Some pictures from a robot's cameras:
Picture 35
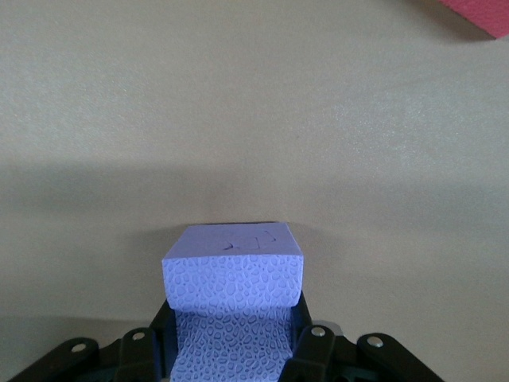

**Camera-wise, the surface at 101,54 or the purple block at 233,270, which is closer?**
The purple block at 233,270.

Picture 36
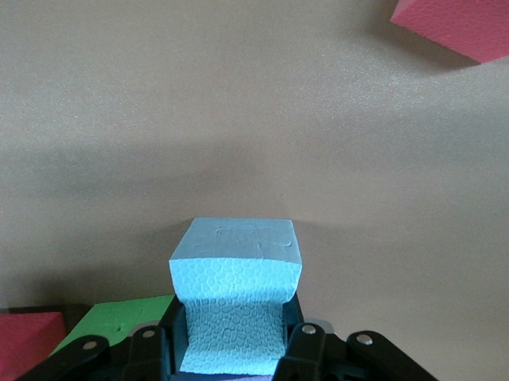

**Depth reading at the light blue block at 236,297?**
Around 5.2 inches.

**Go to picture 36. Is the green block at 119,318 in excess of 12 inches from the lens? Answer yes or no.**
No.

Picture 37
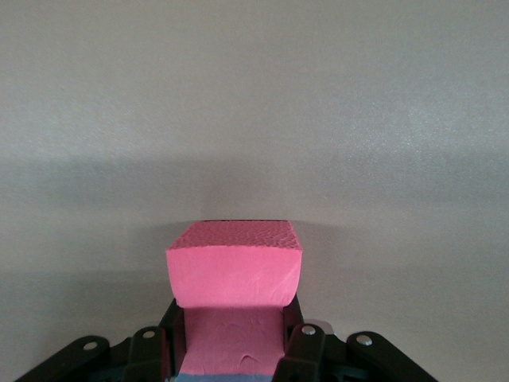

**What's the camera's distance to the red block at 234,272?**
Around 5.1 inches.

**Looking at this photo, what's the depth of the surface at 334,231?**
Around 7.7 inches.

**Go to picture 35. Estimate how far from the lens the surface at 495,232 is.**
Around 8.0 inches.

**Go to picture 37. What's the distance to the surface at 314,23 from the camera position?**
Around 7.1 inches.

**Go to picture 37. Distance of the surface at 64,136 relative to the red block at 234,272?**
Around 5.7 inches.

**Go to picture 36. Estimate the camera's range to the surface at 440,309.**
Around 8.1 inches.

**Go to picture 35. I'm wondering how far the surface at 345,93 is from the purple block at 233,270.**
Around 5.0 inches.

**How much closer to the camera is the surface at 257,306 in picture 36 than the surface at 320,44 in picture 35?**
2.0 inches.

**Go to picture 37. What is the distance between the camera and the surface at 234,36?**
Around 7.2 inches.

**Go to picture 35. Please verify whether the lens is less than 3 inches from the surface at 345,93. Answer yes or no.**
No.

